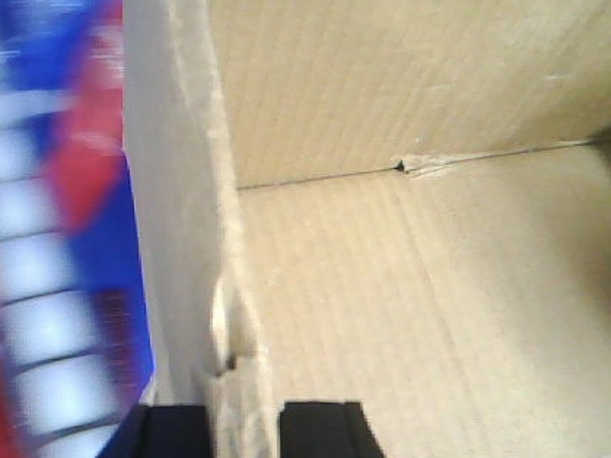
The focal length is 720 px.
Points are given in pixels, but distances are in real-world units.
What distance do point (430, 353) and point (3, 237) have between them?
209 mm

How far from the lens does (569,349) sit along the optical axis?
34.0 cm

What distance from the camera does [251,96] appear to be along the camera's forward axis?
0.284 meters

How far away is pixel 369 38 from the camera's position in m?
0.273

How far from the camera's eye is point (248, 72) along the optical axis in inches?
10.62

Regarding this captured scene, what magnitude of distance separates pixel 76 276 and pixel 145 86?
214 mm

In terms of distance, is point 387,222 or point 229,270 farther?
point 387,222

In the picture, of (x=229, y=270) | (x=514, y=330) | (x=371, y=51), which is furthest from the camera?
(x=514, y=330)

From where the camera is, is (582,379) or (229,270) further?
(582,379)

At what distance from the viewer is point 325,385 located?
0.305 m

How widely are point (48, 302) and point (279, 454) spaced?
263mm

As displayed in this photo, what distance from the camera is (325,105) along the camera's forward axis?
11.89 inches

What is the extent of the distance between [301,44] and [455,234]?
136mm

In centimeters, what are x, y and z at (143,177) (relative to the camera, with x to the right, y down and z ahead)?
(-3.9, -1.3, 17.3)

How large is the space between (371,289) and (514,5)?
130mm

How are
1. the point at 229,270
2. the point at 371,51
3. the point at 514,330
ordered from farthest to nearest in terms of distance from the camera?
the point at 514,330 > the point at 371,51 > the point at 229,270

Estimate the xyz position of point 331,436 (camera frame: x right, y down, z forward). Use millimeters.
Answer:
(3, 28, 96)

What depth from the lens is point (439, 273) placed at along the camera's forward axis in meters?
0.343

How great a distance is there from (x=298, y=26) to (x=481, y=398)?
0.175m

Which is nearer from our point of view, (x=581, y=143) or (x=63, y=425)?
(x=63, y=425)

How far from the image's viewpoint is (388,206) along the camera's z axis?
355 millimetres

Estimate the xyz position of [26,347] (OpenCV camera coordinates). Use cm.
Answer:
(-12.6, 5.4, 31.6)

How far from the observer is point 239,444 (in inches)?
3.48
